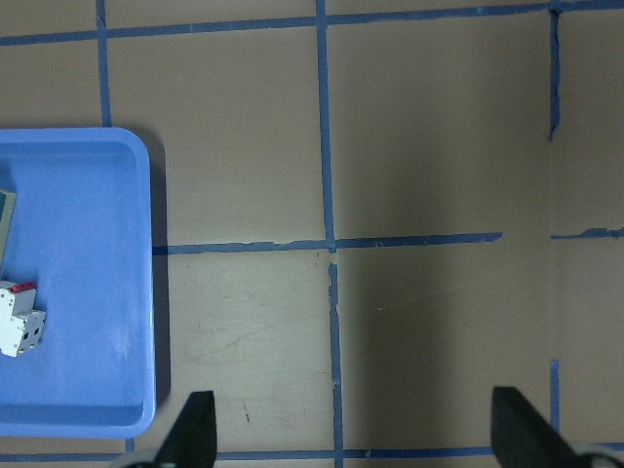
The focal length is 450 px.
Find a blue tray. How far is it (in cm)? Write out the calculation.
Position in the image: (79, 241)
Edges: (77, 129), (77, 437)
Span in the image = 437 − 129 = 308 px
True span ≈ 33.4 cm
Distance from the camera = focal length × true span / span in the image = 450 × 33.4 / 308 = 48.8 cm
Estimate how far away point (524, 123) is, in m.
0.479
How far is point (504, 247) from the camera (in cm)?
48.9
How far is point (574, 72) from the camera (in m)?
0.473
